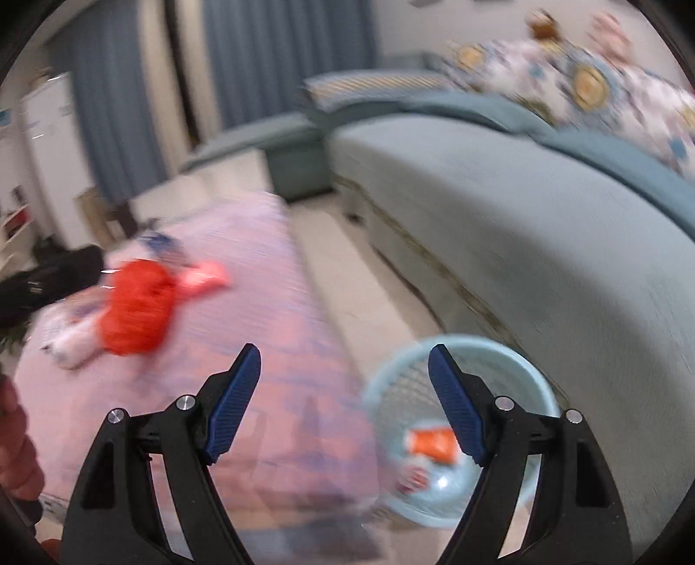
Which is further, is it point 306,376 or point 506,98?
point 506,98

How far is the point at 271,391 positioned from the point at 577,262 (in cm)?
37.2

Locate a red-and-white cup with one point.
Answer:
[415,476]

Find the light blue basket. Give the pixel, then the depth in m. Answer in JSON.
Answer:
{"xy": [456, 341], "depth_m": 0.367}

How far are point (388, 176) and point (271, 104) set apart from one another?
191.1cm

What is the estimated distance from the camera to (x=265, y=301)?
26.6 cm

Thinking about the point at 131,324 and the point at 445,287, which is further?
the point at 445,287

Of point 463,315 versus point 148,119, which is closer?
point 463,315

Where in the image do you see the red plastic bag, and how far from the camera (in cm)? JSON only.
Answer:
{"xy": [135, 304], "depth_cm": 20.5}

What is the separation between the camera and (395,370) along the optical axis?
35.6 centimetres

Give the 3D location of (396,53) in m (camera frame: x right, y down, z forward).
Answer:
(0.375, -1.732, 1.456)

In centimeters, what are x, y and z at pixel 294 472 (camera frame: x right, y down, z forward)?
(-3.4, 12.2, 13.8)

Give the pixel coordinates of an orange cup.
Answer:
[430,441]

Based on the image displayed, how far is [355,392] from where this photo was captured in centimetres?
19.6

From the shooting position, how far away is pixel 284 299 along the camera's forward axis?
26.5cm

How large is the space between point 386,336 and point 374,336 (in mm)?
32

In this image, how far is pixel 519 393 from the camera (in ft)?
1.066

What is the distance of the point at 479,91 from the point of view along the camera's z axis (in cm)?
77.8

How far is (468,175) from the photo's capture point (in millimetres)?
438

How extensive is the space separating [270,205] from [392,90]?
0.965 meters

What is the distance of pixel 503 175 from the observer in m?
0.410
